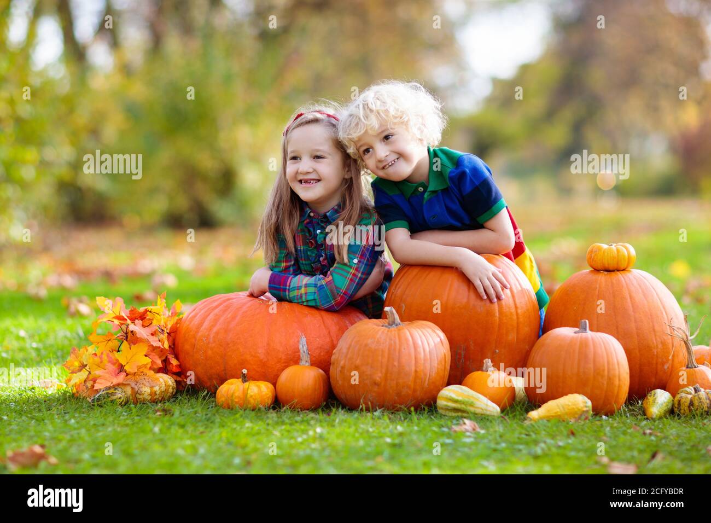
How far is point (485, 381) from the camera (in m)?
3.109
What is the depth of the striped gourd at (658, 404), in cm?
304.3
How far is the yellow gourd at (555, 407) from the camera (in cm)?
293.4
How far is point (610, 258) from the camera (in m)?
3.459
